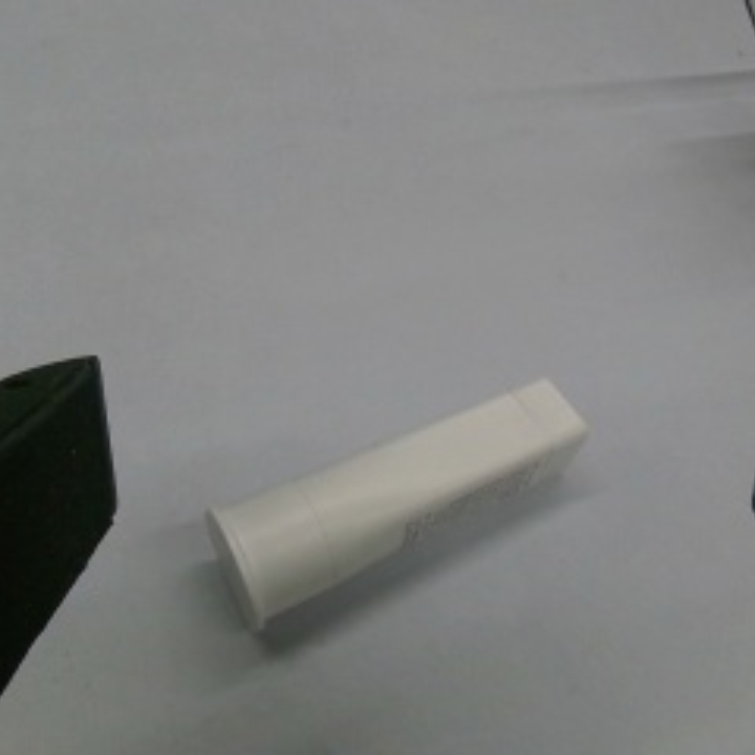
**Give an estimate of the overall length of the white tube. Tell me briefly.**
Probably 0.090 meters.

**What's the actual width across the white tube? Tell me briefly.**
Something like 0.023 meters.

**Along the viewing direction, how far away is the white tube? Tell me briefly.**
0.142 meters from the camera.

